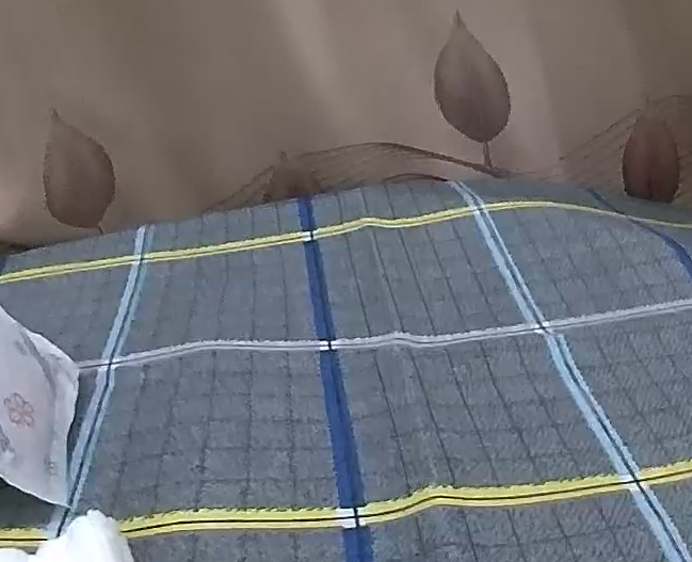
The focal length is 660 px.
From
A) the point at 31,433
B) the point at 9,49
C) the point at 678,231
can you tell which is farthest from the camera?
the point at 678,231

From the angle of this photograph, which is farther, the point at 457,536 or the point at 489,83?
the point at 489,83

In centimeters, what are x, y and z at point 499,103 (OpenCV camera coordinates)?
(10.9, -12.8, 44.9)

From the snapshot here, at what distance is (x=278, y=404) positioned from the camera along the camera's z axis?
26.3 cm

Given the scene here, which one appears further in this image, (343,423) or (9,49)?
(9,49)

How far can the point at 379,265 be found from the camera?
364 millimetres

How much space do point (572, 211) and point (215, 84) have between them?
23.3 cm

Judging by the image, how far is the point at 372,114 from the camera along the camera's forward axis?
43.1 centimetres

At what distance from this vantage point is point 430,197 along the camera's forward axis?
1.386ft

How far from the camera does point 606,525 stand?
0.194 metres

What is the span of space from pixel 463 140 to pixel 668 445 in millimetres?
285

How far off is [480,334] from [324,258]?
10.8cm

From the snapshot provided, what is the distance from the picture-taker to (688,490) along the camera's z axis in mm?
204

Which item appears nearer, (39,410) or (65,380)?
(39,410)

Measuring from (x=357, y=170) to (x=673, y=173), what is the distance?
0.266 m

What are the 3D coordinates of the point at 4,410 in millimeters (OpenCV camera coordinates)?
(-122, 43, 209)

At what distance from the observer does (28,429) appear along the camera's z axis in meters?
0.216

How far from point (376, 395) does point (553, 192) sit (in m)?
0.238

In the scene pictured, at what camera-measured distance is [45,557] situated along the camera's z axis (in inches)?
6.73

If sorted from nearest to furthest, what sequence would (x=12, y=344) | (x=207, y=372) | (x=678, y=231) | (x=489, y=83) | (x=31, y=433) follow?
(x=31, y=433), (x=12, y=344), (x=207, y=372), (x=678, y=231), (x=489, y=83)

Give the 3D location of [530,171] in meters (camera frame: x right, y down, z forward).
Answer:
(0.137, -0.084, 0.473)

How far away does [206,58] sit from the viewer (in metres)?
0.380

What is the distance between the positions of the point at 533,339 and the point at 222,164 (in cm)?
23.3
